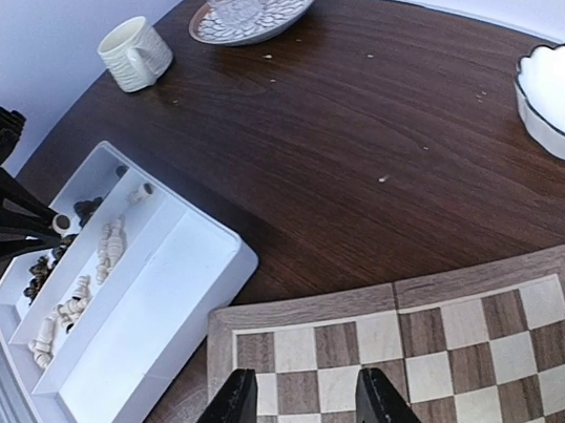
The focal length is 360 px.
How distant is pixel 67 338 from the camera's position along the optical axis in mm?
290

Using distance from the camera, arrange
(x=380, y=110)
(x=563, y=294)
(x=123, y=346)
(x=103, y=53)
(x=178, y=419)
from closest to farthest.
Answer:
(x=563, y=294) < (x=178, y=419) < (x=123, y=346) < (x=380, y=110) < (x=103, y=53)

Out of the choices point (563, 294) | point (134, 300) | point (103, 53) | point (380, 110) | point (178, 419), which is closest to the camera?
point (563, 294)

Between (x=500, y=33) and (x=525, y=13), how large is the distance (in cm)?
5.4

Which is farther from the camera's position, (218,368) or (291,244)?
(291,244)

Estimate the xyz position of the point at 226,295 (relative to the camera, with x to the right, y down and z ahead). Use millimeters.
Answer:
(-46, 68, 283)

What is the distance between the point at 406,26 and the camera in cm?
40.1

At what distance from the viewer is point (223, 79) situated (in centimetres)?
45.3

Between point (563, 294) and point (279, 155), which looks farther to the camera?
point (279, 155)

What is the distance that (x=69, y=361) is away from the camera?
0.985 ft

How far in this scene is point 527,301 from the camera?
0.648ft

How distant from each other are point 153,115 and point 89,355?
320 millimetres

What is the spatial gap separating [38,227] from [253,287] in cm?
19.0

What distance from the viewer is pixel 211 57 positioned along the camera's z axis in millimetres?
494

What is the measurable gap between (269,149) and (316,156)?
0.05m

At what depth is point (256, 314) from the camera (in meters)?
0.26

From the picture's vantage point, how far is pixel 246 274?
29.3 centimetres

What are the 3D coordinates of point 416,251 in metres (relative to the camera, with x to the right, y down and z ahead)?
(0.106, 0.032, 0.267)

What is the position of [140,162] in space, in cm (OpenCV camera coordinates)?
(-18.0, -6.1, 42.4)

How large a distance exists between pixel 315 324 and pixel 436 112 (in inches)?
9.27

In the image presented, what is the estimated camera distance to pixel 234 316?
263 mm

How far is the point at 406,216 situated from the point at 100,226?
319 mm

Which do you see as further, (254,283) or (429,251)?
(254,283)
